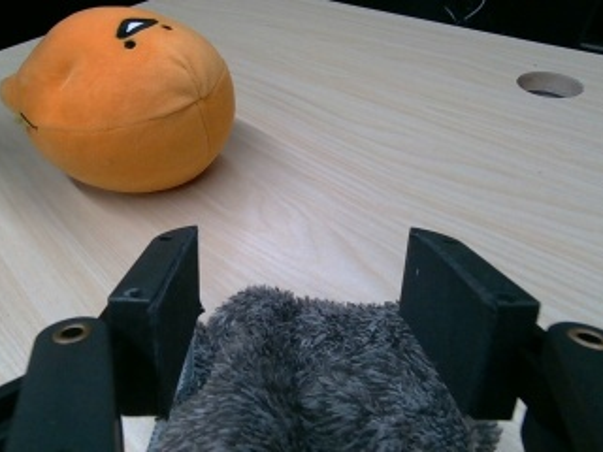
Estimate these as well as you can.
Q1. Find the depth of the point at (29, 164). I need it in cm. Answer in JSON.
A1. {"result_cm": 30.7}

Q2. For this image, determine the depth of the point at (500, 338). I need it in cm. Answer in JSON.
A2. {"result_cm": 7.4}

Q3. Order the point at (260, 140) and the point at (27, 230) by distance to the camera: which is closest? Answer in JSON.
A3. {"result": "point at (27, 230)"}

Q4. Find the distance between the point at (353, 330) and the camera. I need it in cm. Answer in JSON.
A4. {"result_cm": 17.2}

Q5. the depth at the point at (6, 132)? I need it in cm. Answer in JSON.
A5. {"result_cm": 34.4}

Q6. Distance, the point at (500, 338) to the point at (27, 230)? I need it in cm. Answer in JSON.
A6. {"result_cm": 28.1}

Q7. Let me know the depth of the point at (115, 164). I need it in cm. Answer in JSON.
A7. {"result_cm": 22.9}

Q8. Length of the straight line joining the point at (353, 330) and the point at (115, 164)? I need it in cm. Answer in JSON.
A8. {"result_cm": 16.2}

